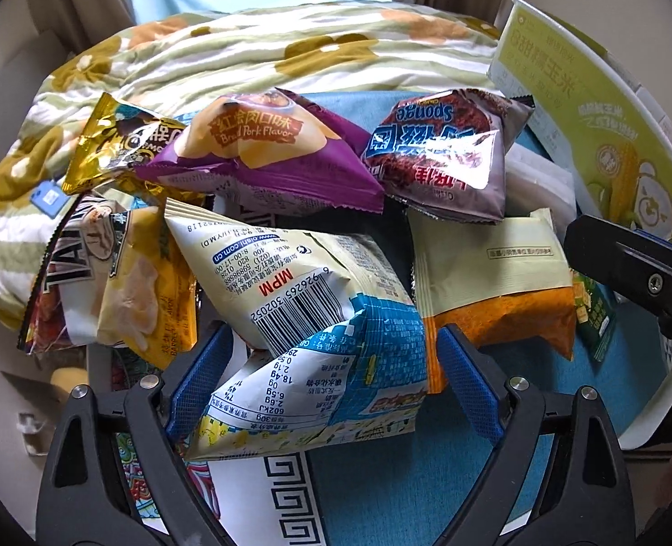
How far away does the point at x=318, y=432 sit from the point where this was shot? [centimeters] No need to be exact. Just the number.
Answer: 9
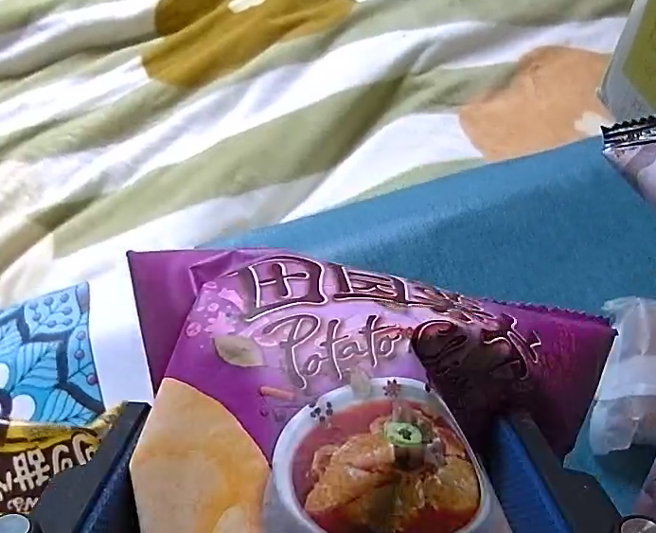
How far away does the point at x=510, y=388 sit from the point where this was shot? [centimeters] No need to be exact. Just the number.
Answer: 10
